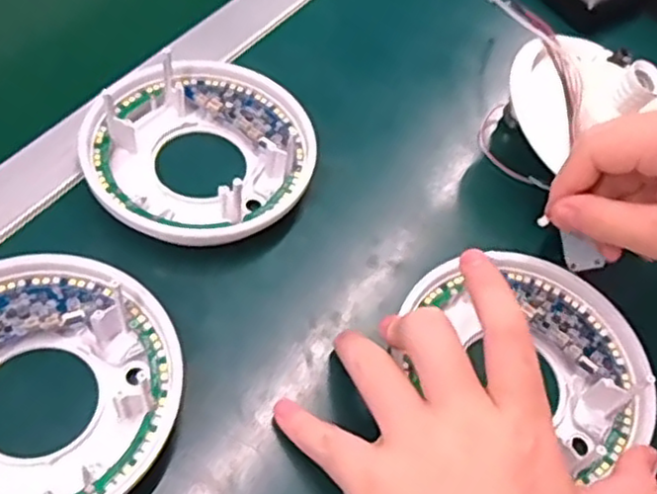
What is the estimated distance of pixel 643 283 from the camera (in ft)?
1.312

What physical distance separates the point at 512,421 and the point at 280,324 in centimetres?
13.8

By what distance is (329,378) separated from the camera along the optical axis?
0.355 meters

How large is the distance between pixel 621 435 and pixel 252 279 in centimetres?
20.6

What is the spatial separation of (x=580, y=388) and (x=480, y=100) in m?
0.229

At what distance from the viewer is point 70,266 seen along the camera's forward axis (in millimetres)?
344

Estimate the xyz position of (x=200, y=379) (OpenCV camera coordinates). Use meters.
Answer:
(-0.064, 0.066, 0.344)

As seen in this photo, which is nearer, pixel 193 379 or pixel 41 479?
pixel 41 479

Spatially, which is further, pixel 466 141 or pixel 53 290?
pixel 466 141

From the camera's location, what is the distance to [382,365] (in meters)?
0.309

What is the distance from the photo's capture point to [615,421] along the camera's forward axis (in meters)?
0.349

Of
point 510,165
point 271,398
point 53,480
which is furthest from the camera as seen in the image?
point 510,165

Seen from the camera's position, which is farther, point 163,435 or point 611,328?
point 611,328

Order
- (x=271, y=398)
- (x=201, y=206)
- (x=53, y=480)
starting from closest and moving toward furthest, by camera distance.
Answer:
(x=53, y=480) < (x=271, y=398) < (x=201, y=206)

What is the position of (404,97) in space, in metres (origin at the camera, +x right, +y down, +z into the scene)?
(0.053, -0.105, 0.481)

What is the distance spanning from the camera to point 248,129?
0.419m

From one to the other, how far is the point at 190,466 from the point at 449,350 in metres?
0.132

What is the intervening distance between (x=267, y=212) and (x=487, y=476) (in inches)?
7.51

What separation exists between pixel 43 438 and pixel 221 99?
0.737 ft

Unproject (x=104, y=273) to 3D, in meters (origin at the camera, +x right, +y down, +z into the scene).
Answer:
(-0.112, 0.013, 0.344)

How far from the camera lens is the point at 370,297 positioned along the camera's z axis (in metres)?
0.383

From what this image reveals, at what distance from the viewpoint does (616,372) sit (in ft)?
1.189

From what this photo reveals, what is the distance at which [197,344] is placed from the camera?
0.352m
